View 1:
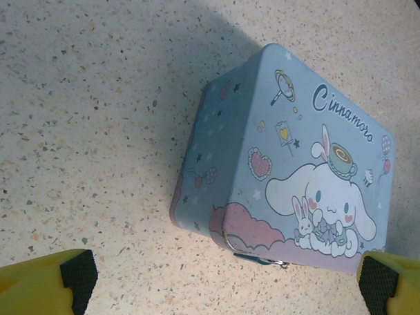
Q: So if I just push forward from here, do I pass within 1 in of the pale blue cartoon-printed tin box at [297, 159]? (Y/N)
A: N
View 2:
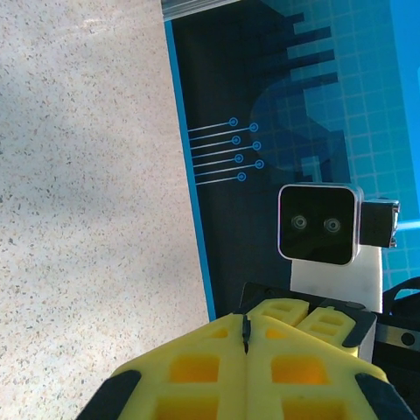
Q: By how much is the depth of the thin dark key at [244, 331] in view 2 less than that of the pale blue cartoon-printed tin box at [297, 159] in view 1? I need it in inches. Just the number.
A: 3.6
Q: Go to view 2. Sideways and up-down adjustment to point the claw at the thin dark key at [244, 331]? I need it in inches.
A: left: 0.0 and up: 0.5
